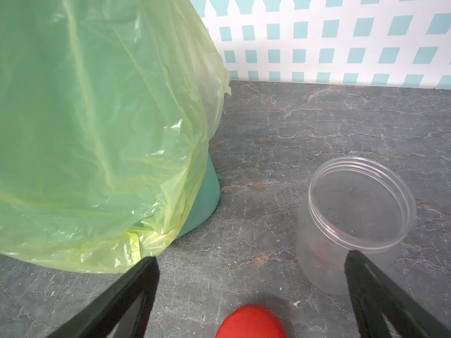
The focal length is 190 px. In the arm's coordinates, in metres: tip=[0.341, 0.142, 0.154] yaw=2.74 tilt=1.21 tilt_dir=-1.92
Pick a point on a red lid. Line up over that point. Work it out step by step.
Red lid: pixel (252, 322)
Spot straight below the gripper: (267, 309)
Offset right in the image ≈ -0.013 m
Offset up in the image ≈ -0.010 m
Image right, in the arm's axes = (cos(yaw), sin(yaw)) = (cos(2.74), sin(2.74)) = (-0.920, 0.391)
Image up, in the arm's axes = (-sin(yaw), cos(yaw)) = (-0.391, -0.920)
Move = offset right × image right + offset up × image up = -0.013 × (-0.920, 0.391) + (-0.010) × (-0.391, -0.920) = (0.016, 0.004) m
Target = tip + move = (0.341, 0.142) + (0.016, 0.004) = (0.357, 0.146) m
Distance to move = √(0.016² + 0.004²) = 0.016 m
Lined up before the move (within 0.02 m)? 0.016 < 0.02, so yes
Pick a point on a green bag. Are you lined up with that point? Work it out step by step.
Green bag: pixel (106, 80)
Spot straight below the gripper: (267, 309)
Offset right in the image ≈ -0.068 m
Offset up in the image ≈ 0.072 m
Image right, in the arm's axes = (cos(yaw), sin(yaw)) = (cos(2.74), sin(2.74)) = (-0.920, 0.391)
Image up, in the arm's axes = (-sin(yaw), cos(yaw)) = (-0.391, -0.920)
Move = offset right × image right + offset up × image up = -0.068 × (-0.920, 0.391) + 0.072 × (-0.391, -0.920) = (0.034, -0.093) m
Target = tip + move = (0.341, 0.142) + (0.034, -0.093) = (0.375, 0.049) m
Distance to move = √(0.034² + (-0.093)²) = 0.099 m
Lined up (within 0.02 m)? 0.099 ≥ 0.02, so no
